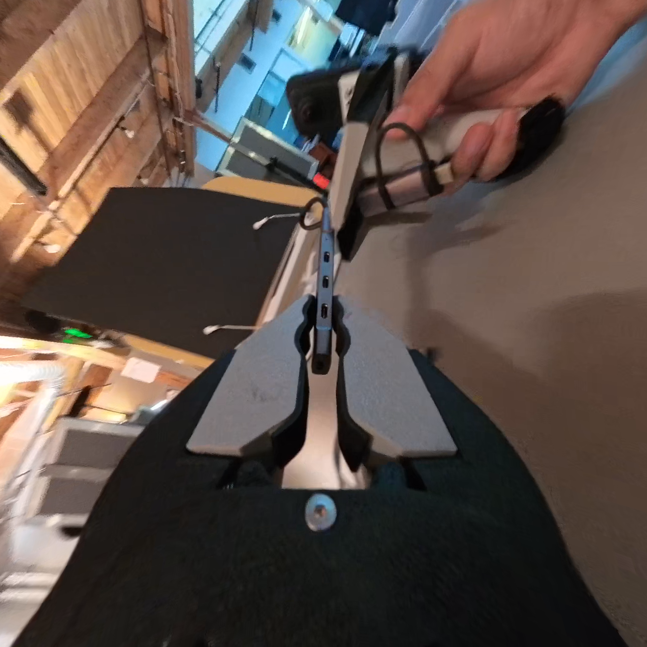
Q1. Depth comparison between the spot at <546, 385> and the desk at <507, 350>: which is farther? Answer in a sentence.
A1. Checking the spot at <546, 385> against the desk at <507, 350>, the farther from the camera turns out to be the desk at <507, 350>.

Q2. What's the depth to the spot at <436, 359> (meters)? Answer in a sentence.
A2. From the lens, the spot at <436, 359> is about 0.203m away.

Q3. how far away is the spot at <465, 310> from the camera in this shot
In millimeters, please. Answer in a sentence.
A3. The spot at <465, 310> lies at roughly 195mm from the camera.

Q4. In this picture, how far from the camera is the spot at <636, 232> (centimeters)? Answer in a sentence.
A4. The spot at <636, 232> is at a depth of 12.5cm.

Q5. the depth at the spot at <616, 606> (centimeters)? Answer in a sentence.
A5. Along the camera's viewing axis, the spot at <616, 606> is 9.0cm out.

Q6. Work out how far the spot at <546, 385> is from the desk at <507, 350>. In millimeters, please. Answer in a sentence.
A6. The estimated distance from the desk at <507, 350> to the spot at <546, 385> is 28mm.

